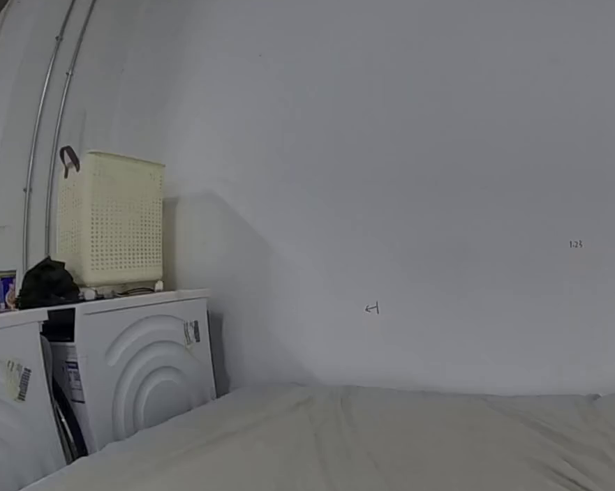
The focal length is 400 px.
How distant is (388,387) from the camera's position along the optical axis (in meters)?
1.22

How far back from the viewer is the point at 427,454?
2.104ft

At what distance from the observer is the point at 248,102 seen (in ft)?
5.20

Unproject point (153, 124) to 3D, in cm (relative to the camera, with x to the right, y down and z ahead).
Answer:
(-76.5, -59.6, 186.5)

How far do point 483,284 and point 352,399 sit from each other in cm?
51.9

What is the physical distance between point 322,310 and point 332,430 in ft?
1.83

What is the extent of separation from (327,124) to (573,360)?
3.723 feet

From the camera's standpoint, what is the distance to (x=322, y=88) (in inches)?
56.20

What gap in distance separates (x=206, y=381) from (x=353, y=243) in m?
0.70

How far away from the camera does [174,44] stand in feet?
6.17

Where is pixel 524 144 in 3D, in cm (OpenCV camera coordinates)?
(62.8, -34.1, 108.2)

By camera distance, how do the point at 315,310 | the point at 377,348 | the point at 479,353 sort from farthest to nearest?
the point at 315,310 → the point at 377,348 → the point at 479,353

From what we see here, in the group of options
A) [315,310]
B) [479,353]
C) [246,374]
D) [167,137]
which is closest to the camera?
[479,353]

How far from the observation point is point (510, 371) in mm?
1033

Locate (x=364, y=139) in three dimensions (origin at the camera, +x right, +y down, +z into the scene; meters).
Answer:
(0.174, -0.358, 1.330)

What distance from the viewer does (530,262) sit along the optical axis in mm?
1042

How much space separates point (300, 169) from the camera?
1.44 metres

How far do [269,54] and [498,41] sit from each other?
87.2 centimetres

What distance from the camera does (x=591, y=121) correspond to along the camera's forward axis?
0.99 meters

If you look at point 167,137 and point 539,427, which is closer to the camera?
point 539,427

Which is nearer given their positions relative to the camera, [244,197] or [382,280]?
[382,280]

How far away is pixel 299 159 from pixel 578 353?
3.740 ft
